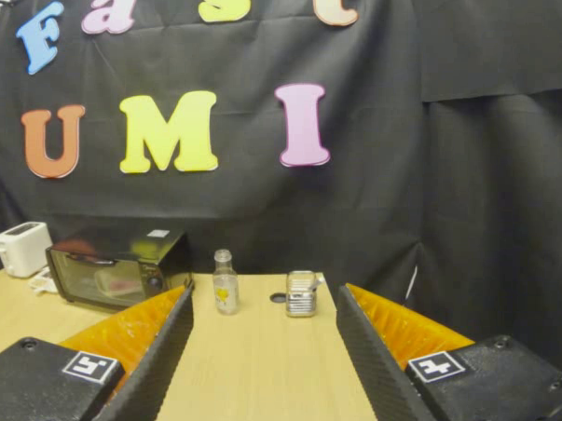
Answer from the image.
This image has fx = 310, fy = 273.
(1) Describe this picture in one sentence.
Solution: An open gripper with orange-yellow fingers faces a light wooden table with a small oven, a clear bottle and a shiny metal container, in front of a black cloth with colourful letters on it.
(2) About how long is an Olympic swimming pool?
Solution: 50 metres
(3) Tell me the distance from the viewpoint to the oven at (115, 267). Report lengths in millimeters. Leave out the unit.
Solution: 628
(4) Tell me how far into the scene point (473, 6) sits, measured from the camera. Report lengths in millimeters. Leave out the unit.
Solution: 520
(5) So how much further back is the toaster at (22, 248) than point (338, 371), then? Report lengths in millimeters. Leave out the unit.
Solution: 236
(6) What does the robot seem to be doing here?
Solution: Approaching items on a table
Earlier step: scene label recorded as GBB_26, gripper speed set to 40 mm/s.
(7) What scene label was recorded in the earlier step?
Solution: The scene label recorded was GBB_26.
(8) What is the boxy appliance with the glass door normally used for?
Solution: Baking or toasting food
